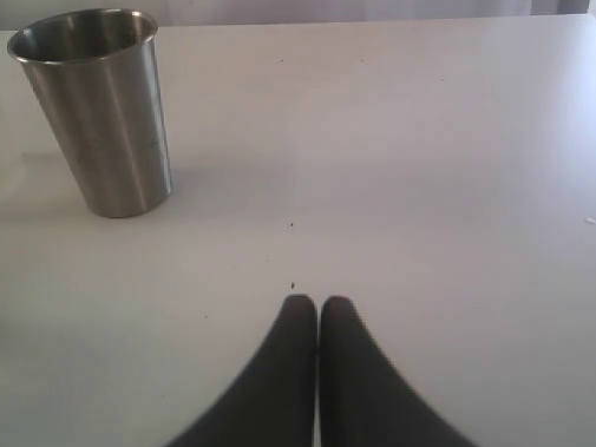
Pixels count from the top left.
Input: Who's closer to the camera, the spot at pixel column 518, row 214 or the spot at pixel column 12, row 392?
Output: The spot at pixel column 12, row 392.
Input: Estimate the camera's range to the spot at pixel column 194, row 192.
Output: 442 millimeters.
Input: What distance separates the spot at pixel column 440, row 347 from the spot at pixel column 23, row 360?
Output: 225 millimeters.
